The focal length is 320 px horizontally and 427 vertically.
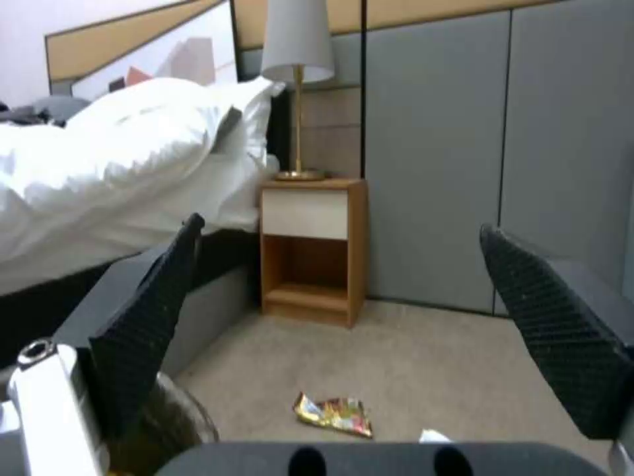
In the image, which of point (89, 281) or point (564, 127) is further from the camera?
point (564, 127)

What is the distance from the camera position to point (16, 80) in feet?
7.79

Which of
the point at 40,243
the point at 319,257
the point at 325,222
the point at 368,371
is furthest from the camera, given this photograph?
the point at 319,257

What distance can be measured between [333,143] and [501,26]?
2.417 ft

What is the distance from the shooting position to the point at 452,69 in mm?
1286

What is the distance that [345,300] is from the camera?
132.0 centimetres

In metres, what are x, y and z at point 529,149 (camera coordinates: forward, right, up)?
(1.225, 0.810, 0.251)

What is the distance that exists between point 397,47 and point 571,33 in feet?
2.00

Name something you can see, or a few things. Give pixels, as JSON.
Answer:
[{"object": "brass lamp", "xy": [298, 72]}]

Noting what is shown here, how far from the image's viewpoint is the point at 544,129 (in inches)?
47.26

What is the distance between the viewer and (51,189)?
606 millimetres

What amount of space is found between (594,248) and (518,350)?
0.44 meters

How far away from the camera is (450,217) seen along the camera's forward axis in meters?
1.36

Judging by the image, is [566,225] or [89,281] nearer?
[89,281]

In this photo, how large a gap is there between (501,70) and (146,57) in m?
1.78

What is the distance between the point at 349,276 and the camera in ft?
4.04

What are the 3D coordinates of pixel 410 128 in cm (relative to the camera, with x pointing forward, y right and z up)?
(137.4, 39.6, 34.7)

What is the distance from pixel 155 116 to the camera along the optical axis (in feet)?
3.23
